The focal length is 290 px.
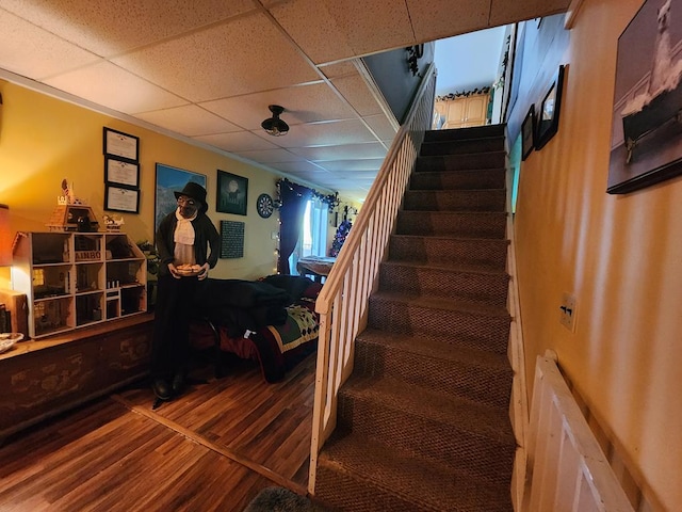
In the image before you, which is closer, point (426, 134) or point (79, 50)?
point (79, 50)

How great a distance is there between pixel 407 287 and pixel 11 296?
8.26ft

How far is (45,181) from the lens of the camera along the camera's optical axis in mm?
2059

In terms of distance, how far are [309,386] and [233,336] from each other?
2.59ft

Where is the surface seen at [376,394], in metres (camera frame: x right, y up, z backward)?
(0.18, -0.70, -1.47)

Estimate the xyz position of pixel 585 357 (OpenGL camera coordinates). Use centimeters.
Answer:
(66, -28, -78)

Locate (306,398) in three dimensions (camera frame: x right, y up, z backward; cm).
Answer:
(-28, -114, -231)

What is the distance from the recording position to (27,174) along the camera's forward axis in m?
1.97

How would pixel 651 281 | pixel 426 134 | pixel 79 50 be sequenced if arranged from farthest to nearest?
pixel 426 134 > pixel 79 50 > pixel 651 281

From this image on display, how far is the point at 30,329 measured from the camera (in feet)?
5.98

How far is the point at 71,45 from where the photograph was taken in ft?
4.91

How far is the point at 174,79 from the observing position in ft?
5.96

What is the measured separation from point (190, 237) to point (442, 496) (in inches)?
87.0

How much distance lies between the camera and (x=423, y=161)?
2.92 metres

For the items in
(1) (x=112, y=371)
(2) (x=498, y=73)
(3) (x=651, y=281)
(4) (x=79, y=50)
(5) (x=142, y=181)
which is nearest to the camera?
(3) (x=651, y=281)

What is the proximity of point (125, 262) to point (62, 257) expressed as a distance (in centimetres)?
47

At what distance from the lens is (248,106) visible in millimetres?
2176

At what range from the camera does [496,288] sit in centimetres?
182

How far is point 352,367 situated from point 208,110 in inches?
86.7

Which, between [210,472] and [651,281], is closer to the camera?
[651,281]

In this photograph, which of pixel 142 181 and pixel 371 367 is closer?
pixel 371 367

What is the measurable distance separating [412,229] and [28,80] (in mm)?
2825

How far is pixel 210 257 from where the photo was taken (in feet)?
7.73
